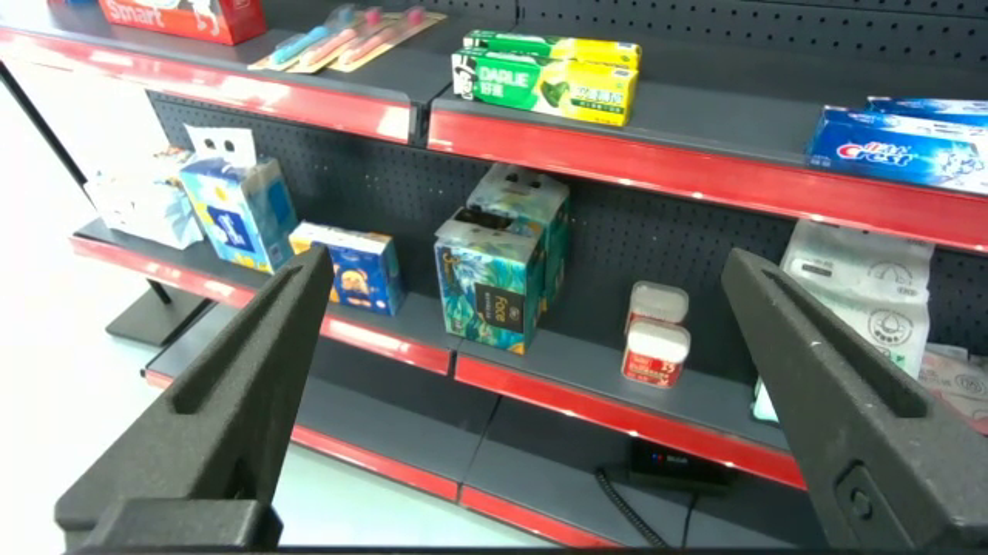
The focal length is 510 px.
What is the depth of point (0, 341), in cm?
127.7
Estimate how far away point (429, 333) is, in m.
0.78
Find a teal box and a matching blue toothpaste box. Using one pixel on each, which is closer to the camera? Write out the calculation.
Teal box: at (488, 245), depth ≈ 65.3 cm
Matching blue toothpaste box: at (917, 151), depth ≈ 39.1 cm
Depths: 39.1 < 65.3
Closer: matching blue toothpaste box
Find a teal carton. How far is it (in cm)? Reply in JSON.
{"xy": [516, 193], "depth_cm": 73.8}
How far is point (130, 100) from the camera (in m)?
1.47
